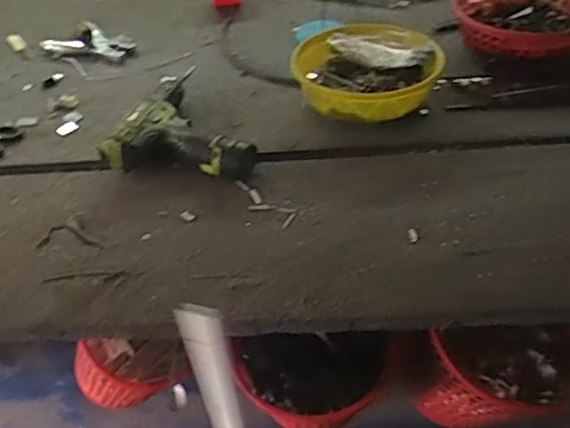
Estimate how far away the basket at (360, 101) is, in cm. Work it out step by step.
Edges: (289, 65), (445, 65)
True size: about 21.6 cm
Apparent size = 445 - 289 = 156 px
Focal length: about 590 px
Depth = focal length * true size / apparent size = 590 * 21.6 / 156 = 81.7 cm
